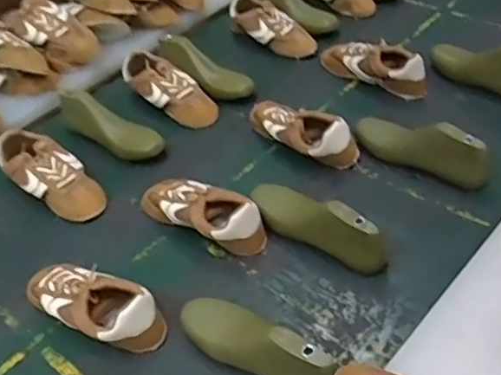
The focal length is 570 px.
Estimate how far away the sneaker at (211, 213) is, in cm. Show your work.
Edge pixels: (148, 189), (266, 242)
True size parallel to the image plane ≈ 19.7 cm
Size in pixels = √((266 − 148)² + (242 − 189)²) = 129 px
Distance from the camera = focal length × true size ÷ size in pixels = 570 × 19.7 ÷ 129 = 87.0 cm
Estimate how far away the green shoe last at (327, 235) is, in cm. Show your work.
Edge pixels: (251, 192), (387, 257)
True size parallel to the image plane ≈ 21.7 cm
Size in pixels = √((387 − 251)² + (257 − 192)²) = 151 px
Distance from the camera = focal length × true size ÷ size in pixels = 570 × 21.7 ÷ 151 = 81.9 cm
